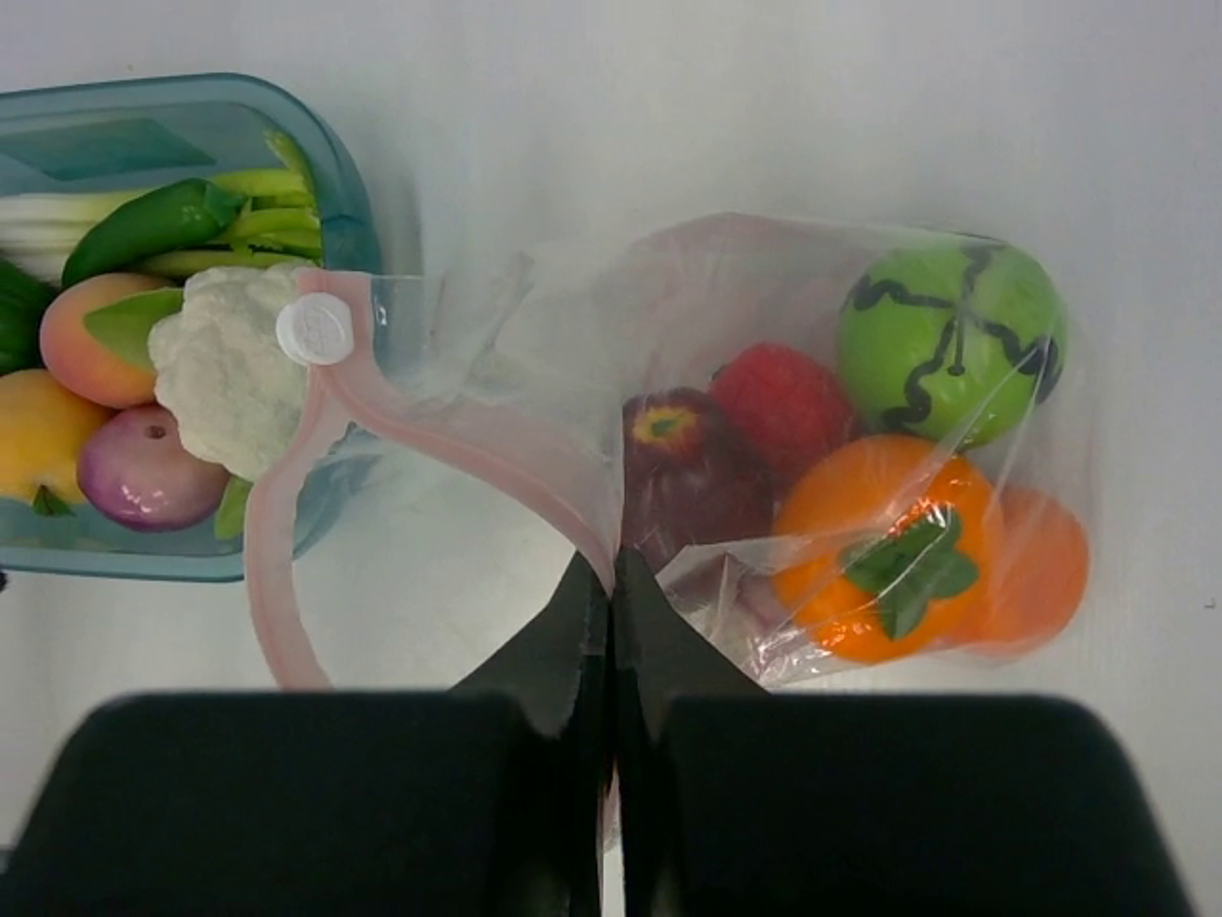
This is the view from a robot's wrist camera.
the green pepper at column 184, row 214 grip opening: 0.03 metres
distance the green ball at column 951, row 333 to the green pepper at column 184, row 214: 0.38 metres
